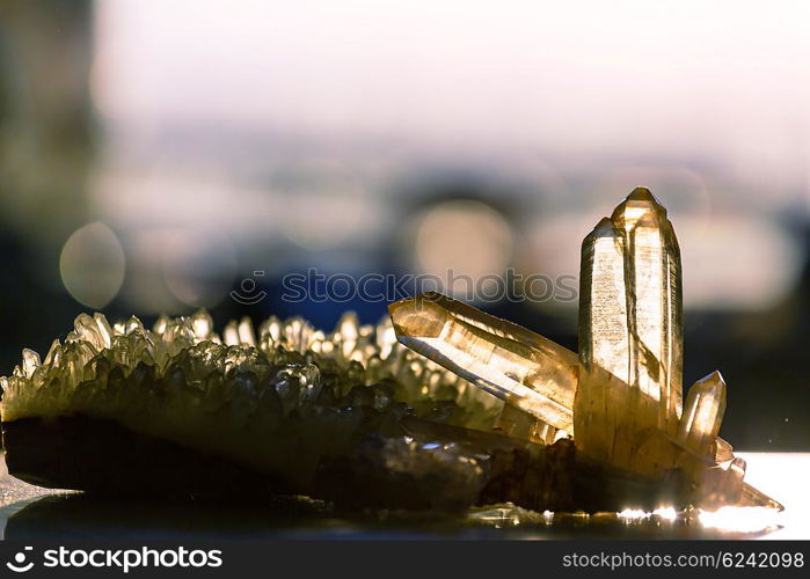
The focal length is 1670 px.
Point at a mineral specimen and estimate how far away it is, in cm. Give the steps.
Location: (605, 365)
Opposite edges: (407, 299), (775, 504)
Size in the image = sqrt((775 - 407)**2 + (504 - 299)**2) = 421 px
True size ~ 9.0 cm
Depth = focal length * true size / size in the image = 1670 * 9.0 / 421 = 35.7 cm
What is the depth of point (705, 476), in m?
0.343
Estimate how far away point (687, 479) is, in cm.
34.0
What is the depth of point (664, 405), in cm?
35.5
